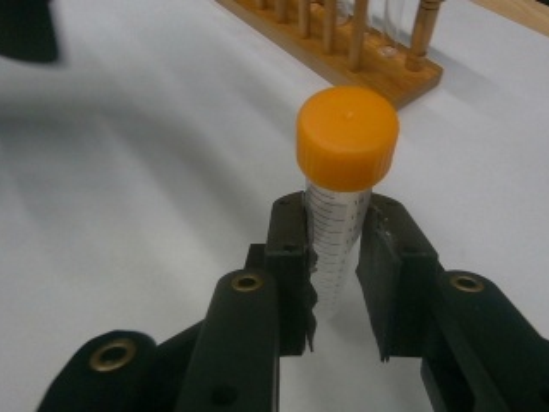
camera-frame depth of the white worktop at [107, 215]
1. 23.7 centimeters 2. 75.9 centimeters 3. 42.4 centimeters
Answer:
1. 23.7 centimeters
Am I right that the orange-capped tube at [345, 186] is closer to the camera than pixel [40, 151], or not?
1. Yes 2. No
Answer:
1. Yes
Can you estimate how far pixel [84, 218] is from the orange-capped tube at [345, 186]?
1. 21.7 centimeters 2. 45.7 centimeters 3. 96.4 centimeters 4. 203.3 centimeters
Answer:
1. 21.7 centimeters
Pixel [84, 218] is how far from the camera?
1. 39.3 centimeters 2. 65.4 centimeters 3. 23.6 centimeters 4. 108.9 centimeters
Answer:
3. 23.6 centimeters
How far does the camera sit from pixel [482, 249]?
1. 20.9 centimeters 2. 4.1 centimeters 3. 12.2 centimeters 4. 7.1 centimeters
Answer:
1. 20.9 centimeters
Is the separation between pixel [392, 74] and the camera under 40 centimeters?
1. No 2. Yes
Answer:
2. Yes
